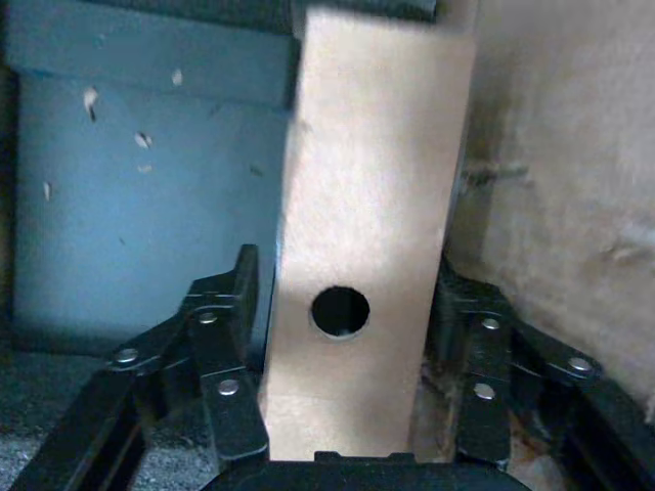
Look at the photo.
Question: Give the depth of pixel (7, 249) relative to the camera. Tell me briefly.
Answer: Estimated at 30.3 centimetres.

Question: Can you tell how much farther the camera is from pixel (164, 248) than from pixel (481, 301)? Answer in a sentence.
Answer: That's about 15.9 centimetres.

Question: need distance pixel (153, 191) to pixel (7, 249)
Answer in a sentence.
Answer: It's about 12.2 centimetres.

Question: Pixel (110, 318) — depth? Tell me briefly.
Answer: 29.4 centimetres, roughly.

